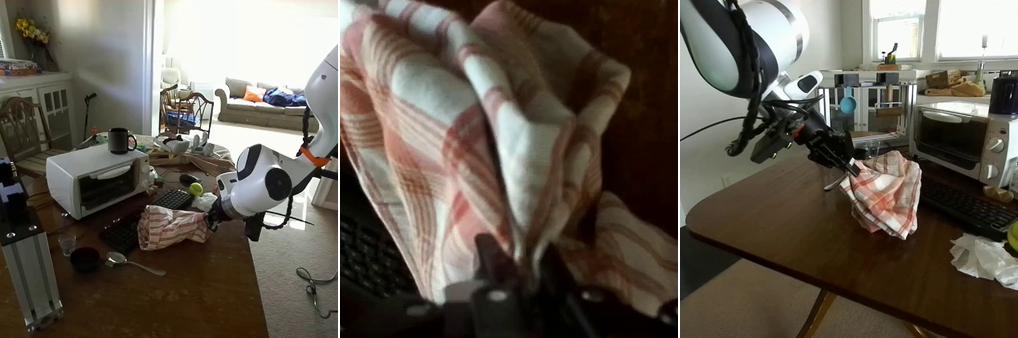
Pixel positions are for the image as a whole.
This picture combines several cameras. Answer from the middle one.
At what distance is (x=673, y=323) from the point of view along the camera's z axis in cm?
12.4

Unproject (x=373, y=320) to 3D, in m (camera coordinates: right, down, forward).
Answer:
(-0.028, 0.031, 0.113)

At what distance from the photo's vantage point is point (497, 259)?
5.98 inches

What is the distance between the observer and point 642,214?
307mm

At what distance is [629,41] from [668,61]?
0.017m

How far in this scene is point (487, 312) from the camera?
0.121 m

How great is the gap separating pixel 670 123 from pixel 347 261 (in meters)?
0.268

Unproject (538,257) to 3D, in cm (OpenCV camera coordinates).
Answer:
(0.8, 2.4, 15.6)

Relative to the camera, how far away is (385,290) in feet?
1.426

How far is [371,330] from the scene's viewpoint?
0.108m

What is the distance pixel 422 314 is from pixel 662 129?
18.1 centimetres

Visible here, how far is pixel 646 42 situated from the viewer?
0.246 meters

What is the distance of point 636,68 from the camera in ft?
0.837

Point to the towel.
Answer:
[434,140]
